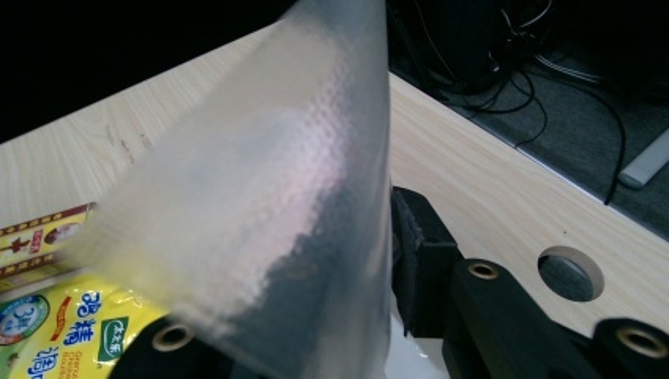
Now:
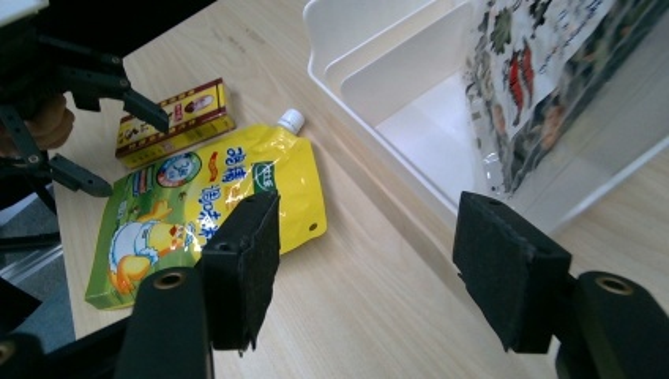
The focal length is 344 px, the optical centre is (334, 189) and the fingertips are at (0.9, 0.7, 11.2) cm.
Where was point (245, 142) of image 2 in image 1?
[104, 287]
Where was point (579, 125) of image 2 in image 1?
out of view
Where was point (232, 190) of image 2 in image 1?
[72, 357]
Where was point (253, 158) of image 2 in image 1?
[107, 312]
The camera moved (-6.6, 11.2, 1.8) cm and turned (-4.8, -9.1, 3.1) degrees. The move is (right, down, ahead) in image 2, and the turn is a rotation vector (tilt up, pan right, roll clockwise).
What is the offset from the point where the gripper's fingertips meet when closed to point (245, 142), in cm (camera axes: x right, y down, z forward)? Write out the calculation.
Same point in image 1: (104, 287)
Lens distortion: small
Corrected for the turn = (104, 287) rotated by (4.8, 9.1, -3.1) degrees = (184, 259)
Parallax in y = 259 − 142 = 117 px
Pixels from centre = 259 − 189 = 70 px
Depth = (focal length × move down − pixels from centre × move ahead) ÷ parallax = (344 × 11.2 − 70 × 1.8) ÷ 117 = (3852.8 − 126) ÷ 117 = 3726.8 ÷ 117 = 31.9 cm
Right of the camera = (x − centre x) × depth ÷ focal length = (245 − 334) × 31.9 ÷ 344 = -8.3 cm
Down from the camera = (y − centre y) × depth ÷ focal length = (142 − 189) × 31.9 ÷ 344 = -4.4 cm
From the fingertips = (right, down, depth) − fingertips = (-8.3, -4.4, 31.9) − (0.9, 0.7, 11.2) = (-9.2, -5.1, 20.7) cm
Between the fingers? no
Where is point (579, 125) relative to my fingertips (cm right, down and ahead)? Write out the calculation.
Same point in image 1: out of view, so can't triangulate
Depth ≈ 13.7 cm
Right of the camera ≈ 9.9 cm
Down from the camera ≈ -2.6 cm
From the fingertips = (right, down, depth) − fingertips = (9.9, -2.6, 13.7) − (0.9, 0.7, 11.2) = (9.0, -3.3, 2.5) cm
Between the fingers? no
